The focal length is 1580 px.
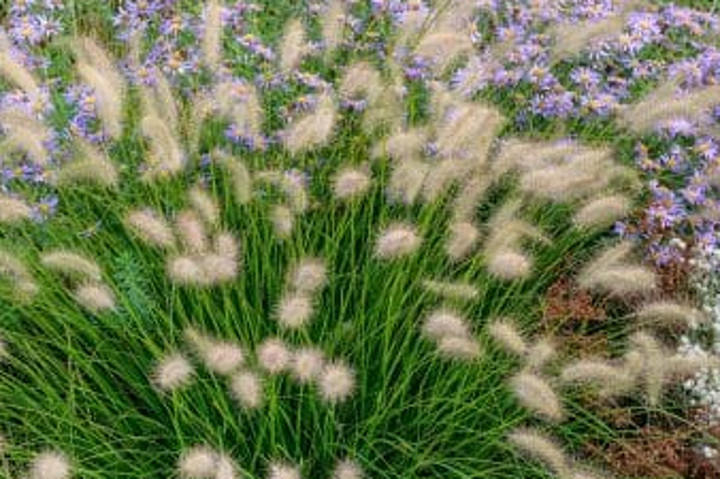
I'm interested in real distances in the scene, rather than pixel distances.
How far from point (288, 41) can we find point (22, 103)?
690mm

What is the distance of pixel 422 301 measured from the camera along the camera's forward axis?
341cm

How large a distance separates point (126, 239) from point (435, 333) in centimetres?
90

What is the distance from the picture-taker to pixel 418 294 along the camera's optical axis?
3465 millimetres

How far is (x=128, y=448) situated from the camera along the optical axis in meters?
3.36

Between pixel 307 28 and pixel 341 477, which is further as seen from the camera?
pixel 307 28

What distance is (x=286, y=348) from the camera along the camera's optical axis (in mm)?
3130

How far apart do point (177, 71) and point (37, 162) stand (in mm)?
434

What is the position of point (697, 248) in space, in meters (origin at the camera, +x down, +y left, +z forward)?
(0.02, -0.77, 3.68)

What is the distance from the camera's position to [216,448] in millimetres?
3227

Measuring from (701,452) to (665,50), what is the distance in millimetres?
1295

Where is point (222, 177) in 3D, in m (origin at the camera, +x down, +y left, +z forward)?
(-0.15, 0.32, 3.70)

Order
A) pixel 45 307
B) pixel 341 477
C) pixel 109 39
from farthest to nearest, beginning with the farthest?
1. pixel 109 39
2. pixel 45 307
3. pixel 341 477

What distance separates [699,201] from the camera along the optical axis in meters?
3.74

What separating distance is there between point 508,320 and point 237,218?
0.67 metres

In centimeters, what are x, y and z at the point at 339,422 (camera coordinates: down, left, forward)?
(38, 4, 332)

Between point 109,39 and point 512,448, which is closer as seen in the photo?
point 512,448

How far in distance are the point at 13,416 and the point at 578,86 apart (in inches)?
63.6

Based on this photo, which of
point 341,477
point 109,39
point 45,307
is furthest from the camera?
point 109,39

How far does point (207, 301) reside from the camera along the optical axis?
3.38 metres

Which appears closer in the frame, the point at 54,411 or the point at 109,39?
the point at 54,411

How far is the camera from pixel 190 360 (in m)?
3.33

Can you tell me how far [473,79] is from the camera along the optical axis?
3.59m
